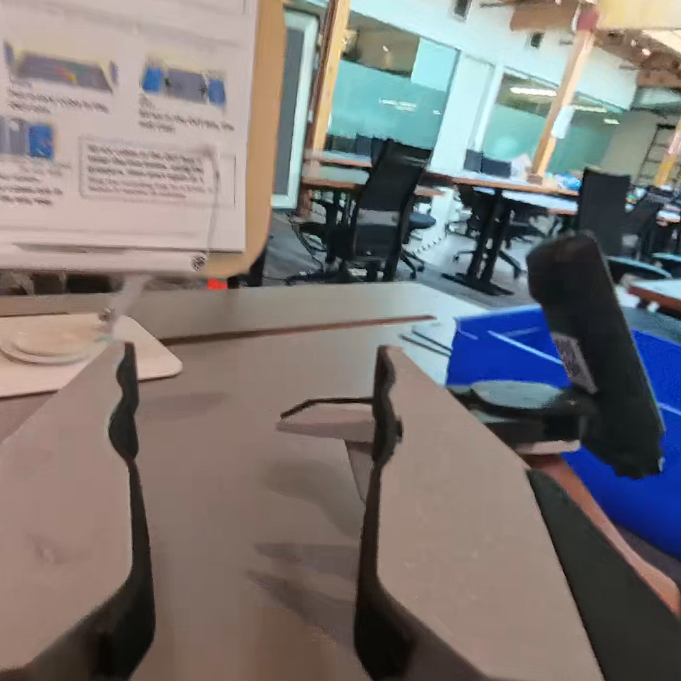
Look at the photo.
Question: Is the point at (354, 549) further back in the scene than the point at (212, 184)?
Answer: No

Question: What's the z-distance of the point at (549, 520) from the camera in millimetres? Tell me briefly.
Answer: Roughly 85 mm.

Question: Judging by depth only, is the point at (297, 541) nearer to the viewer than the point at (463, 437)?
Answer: No

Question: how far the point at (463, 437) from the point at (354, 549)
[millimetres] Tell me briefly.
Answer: Somewhere around 271 mm.

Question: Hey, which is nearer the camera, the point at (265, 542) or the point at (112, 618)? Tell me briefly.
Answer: Looks like the point at (112, 618).

